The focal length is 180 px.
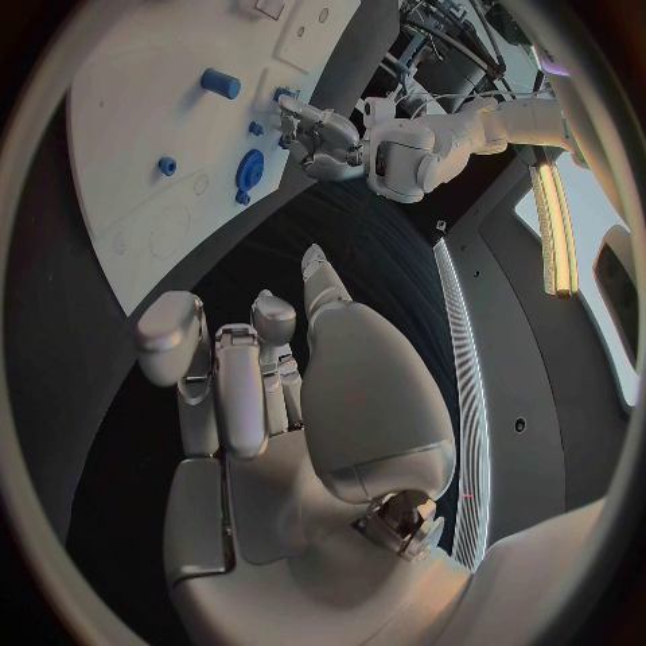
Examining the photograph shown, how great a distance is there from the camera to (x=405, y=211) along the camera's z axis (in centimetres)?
250.2

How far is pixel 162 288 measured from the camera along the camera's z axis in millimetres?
209

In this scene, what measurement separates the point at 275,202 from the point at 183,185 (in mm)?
334

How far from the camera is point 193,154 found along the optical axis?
136 mm

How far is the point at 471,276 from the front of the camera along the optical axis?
1698 millimetres

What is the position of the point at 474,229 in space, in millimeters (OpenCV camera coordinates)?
(2261, -1075, 1908)

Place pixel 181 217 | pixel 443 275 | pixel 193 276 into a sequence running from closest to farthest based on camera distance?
pixel 181 217 < pixel 193 276 < pixel 443 275

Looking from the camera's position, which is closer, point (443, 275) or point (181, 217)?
point (181, 217)

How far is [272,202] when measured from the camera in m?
0.44

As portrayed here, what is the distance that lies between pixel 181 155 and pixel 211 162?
0.05m

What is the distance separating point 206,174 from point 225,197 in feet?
0.22

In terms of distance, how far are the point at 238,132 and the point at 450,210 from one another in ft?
11.03

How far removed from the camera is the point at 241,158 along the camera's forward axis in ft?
0.71

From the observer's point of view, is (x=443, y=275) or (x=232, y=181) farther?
(x=443, y=275)

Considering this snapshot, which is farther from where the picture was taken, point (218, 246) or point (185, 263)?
point (218, 246)

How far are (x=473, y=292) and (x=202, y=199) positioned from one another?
7.738 feet

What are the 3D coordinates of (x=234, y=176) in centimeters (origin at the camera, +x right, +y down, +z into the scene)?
(-12.8, -18.1, 23.2)

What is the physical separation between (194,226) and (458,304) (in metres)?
2.31

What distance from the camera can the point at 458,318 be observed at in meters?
1.60

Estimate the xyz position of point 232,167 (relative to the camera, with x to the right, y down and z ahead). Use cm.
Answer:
(-12.4, -18.1, 21.2)

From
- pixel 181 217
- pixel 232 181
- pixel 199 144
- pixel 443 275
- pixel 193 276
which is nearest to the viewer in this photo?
pixel 199 144

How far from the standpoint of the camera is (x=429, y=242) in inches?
104.45

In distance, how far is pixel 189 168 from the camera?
14.4 cm
